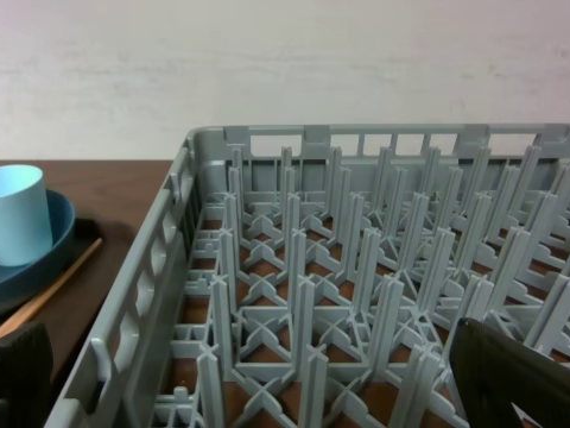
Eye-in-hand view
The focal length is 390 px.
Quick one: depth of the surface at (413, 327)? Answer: 12.0 inches.
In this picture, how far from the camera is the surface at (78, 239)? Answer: 16.2 inches.
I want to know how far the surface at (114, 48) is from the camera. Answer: 20.8 inches.
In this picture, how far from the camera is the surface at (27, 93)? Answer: 21.9 inches.
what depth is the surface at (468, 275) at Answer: 14.0 inches.
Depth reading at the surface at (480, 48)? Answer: 21.4 inches.
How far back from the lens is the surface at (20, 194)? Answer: 12.9 inches.
